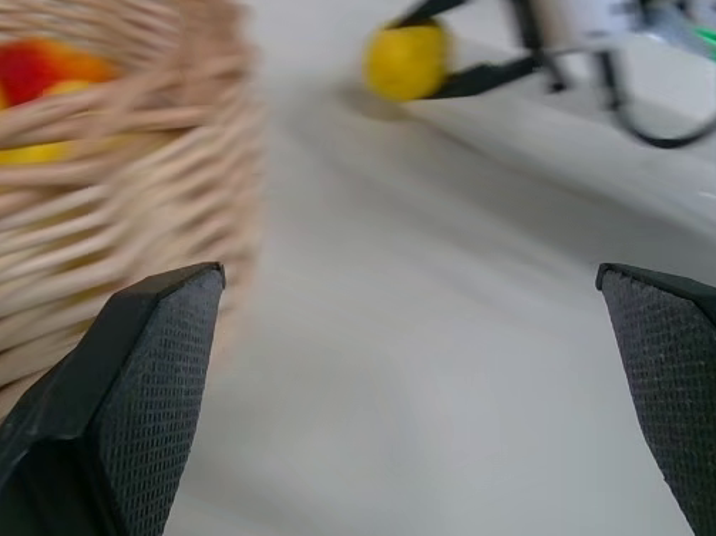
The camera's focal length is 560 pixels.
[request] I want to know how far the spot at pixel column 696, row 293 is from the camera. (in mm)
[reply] 77 millimeters
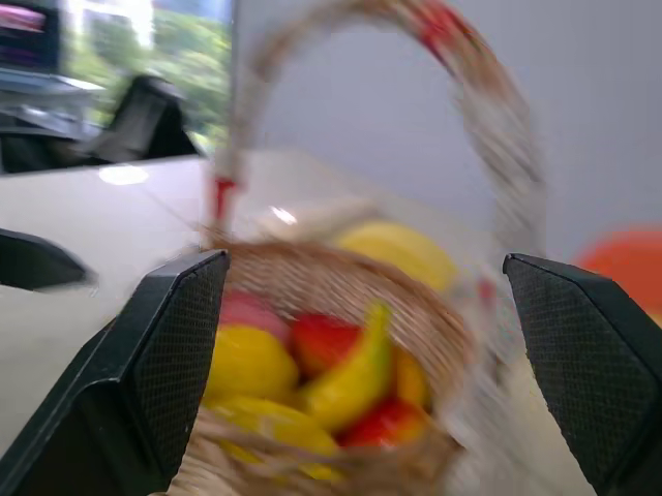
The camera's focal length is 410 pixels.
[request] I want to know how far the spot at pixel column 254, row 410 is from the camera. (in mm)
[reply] 190 millimeters
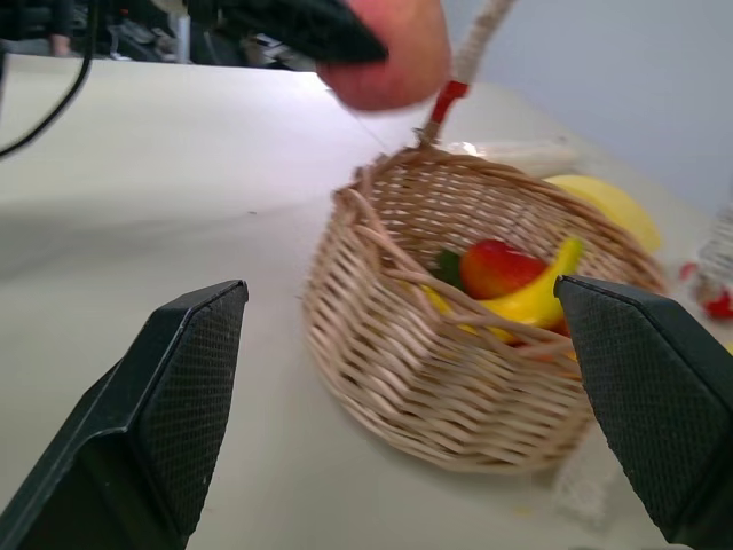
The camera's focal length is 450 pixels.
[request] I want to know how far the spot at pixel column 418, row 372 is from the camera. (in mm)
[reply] 198 millimeters
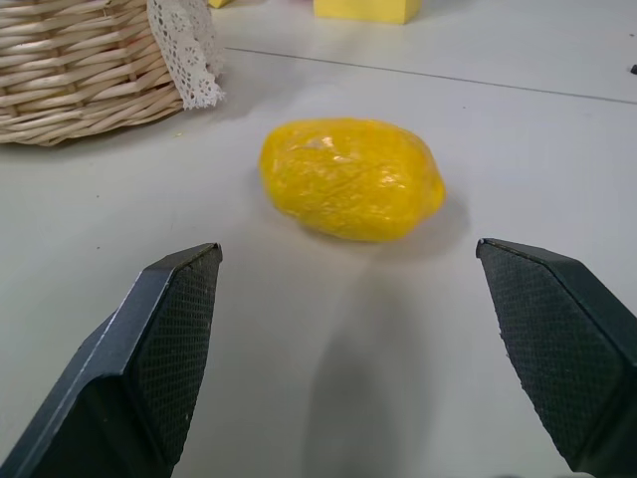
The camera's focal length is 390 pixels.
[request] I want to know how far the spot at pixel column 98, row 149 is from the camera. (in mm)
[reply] 245 millimeters
